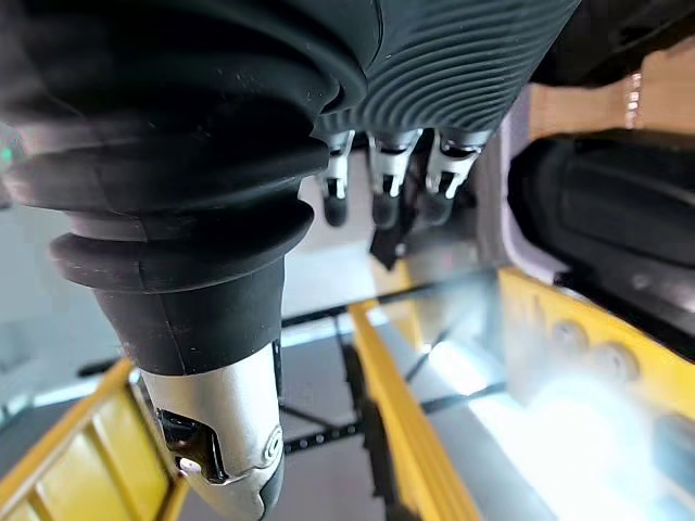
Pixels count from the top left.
From this vantage point, how far off is pixel (206, 139) (inches)?

1.9 in

How far does the camera sit from pixel (222, 62) (inches)?

1.8 in

Who is nearer to the camera, pixel (400, 152) or pixel (264, 60)?

Pixel (264, 60)

Distance from camera to pixel (117, 295): does it exceed 1 in? Yes or no?

Yes

How far back from the lens is pixel (177, 379) (inches)?

2.8 in

What's the distance to pixel (256, 470) from the camera position (inches)?

3.4 in

